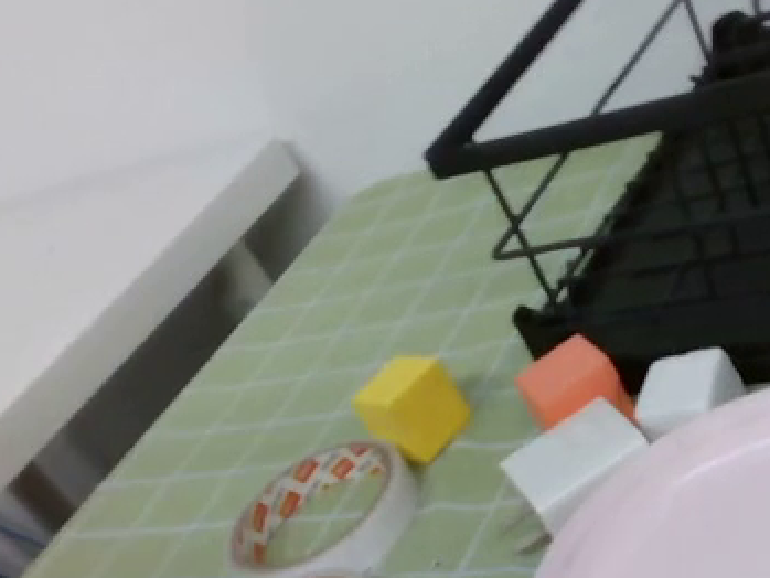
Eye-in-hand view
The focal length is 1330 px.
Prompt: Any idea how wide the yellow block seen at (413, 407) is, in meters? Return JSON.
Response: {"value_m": 0.045}

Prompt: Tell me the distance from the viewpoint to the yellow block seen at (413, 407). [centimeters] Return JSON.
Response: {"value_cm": 59.6}

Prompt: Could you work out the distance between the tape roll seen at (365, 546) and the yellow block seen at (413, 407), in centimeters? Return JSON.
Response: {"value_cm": 7.1}

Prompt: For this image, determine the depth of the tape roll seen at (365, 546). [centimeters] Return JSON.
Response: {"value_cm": 56.1}

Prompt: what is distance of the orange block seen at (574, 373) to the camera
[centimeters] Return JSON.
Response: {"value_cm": 54.0}

